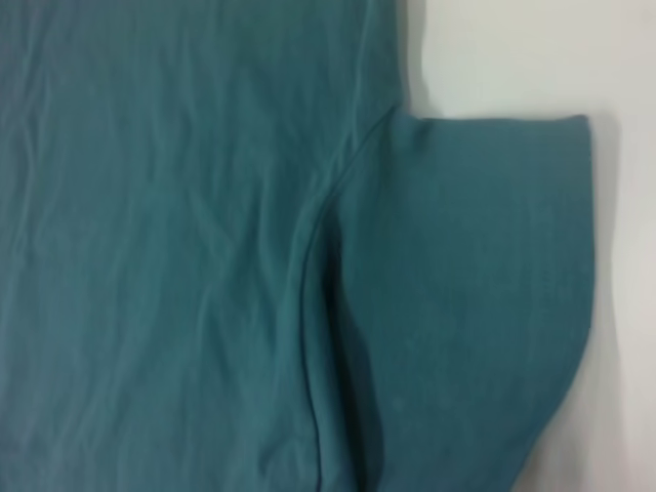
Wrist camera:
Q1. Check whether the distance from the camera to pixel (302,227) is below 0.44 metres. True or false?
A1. True

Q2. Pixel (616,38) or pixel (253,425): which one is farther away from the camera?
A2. Pixel (253,425)

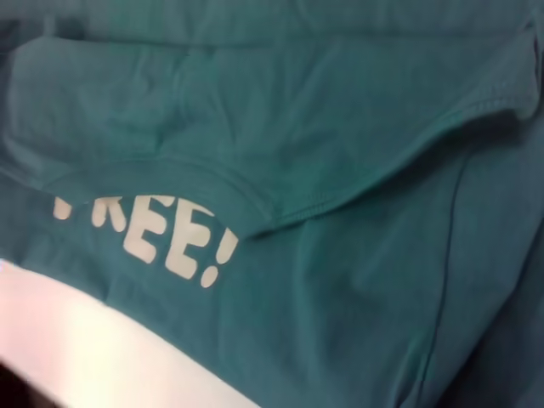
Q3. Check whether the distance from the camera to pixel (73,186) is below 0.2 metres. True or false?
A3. False

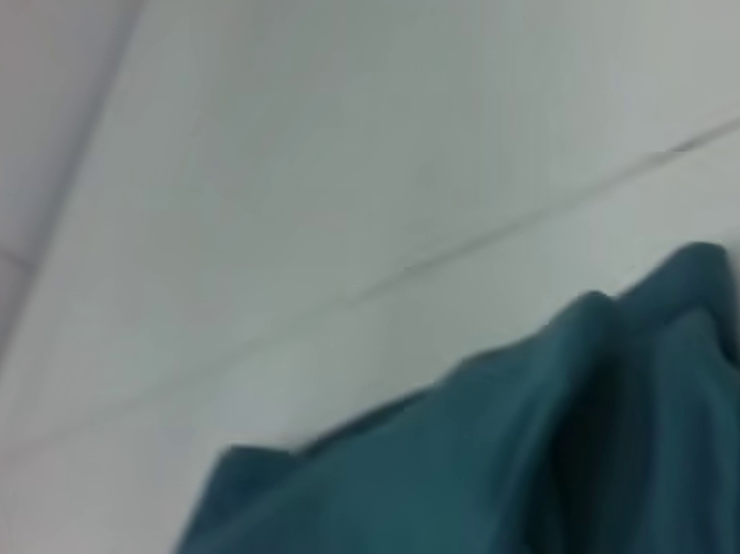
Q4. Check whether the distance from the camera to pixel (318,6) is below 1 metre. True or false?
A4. True

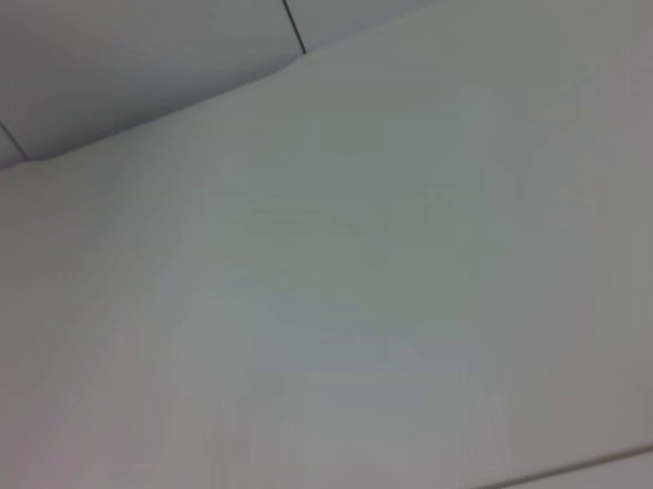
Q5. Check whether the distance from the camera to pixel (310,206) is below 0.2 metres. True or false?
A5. False

